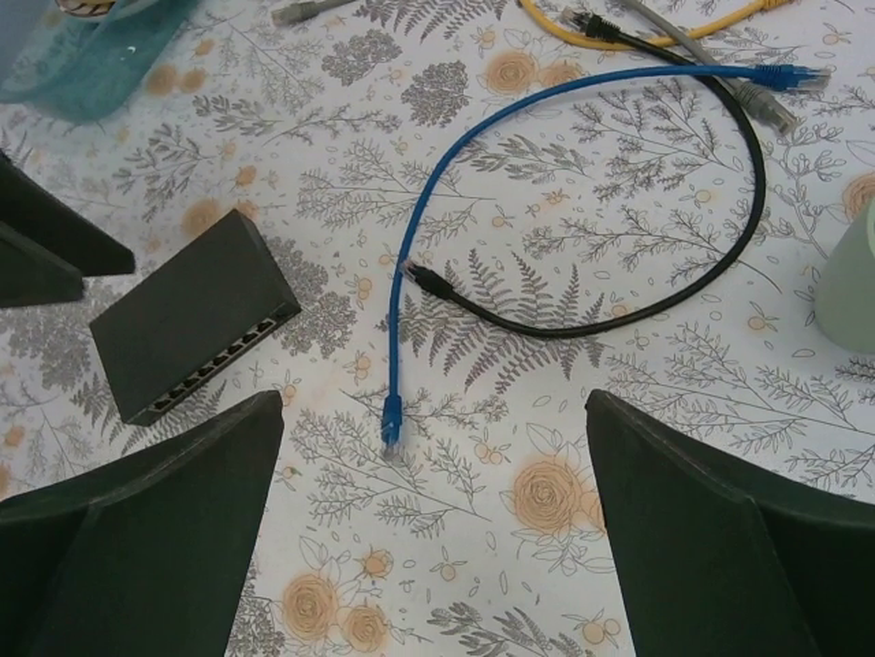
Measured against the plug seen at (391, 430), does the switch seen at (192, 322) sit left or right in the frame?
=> Left.
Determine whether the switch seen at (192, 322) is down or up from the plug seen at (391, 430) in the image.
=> Up.
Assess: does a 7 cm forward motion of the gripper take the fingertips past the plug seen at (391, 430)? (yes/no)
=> No.
